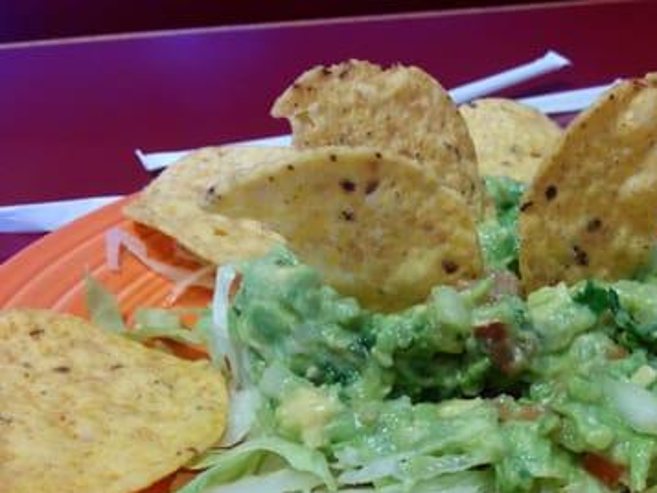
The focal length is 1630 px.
the guacamole salad at x=473, y=407 observed depth - 362 mm
camera depth of the golden tortilla chip at x=361, y=221 - 360 mm
Distance (the guacamole salad at x=473, y=407, the diced onion at x=641, y=409) - 37 mm
